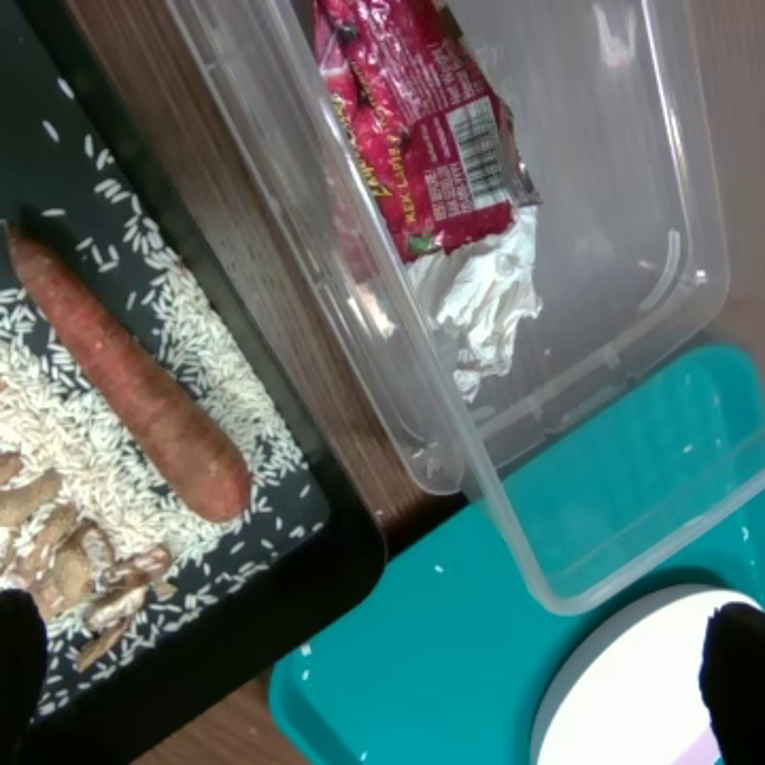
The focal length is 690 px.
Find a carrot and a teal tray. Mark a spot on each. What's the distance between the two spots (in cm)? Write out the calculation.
Carrot: pixel (183, 438), depth ~ 24.4 cm
Teal tray: pixel (413, 687), depth ~ 36.6 cm
Difference in the image plane ~ 16.7 cm
Depth difference = 36.6 - 24.4 = 12.2 cm
Distance = sqrt(difference in the image plane**2 + depth difference**2) = sqrt(16.7**2 + 12.2**2) = 20.7 cm
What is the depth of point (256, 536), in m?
0.298
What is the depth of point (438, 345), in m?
0.253
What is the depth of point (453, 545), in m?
0.344
